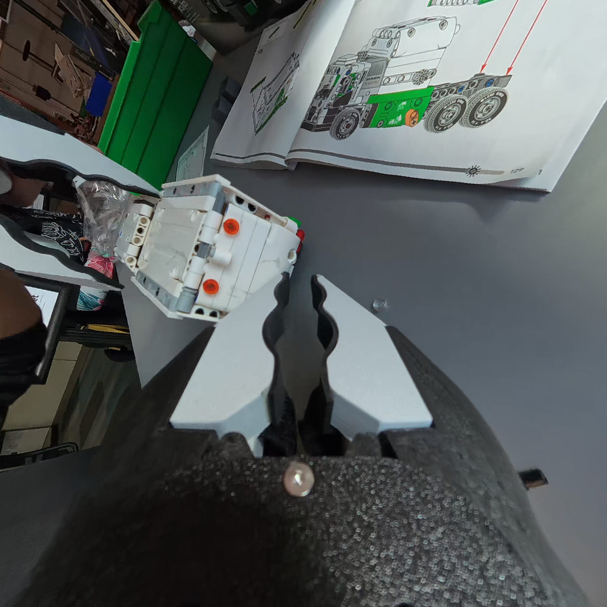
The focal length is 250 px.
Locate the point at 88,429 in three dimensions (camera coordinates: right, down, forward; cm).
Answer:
(-271.4, 158.7, 320.8)

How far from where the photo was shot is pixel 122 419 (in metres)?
0.064

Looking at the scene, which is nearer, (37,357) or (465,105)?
(465,105)

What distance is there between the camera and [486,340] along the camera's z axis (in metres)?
0.116

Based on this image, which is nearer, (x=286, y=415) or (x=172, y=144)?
(x=286, y=415)

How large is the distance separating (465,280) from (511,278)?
1.8 cm

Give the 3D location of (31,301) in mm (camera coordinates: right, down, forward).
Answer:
(-357, -3, 334)

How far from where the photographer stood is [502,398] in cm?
10.9

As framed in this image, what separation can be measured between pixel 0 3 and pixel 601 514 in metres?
7.927

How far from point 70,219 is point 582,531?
4.799 ft

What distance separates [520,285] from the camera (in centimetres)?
11.2

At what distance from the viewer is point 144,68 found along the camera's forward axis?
417 mm

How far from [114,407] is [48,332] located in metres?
2.824

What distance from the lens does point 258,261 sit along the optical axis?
15.0 centimetres

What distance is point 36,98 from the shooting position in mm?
4637

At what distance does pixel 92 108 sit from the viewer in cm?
207.6

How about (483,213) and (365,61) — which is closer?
(483,213)
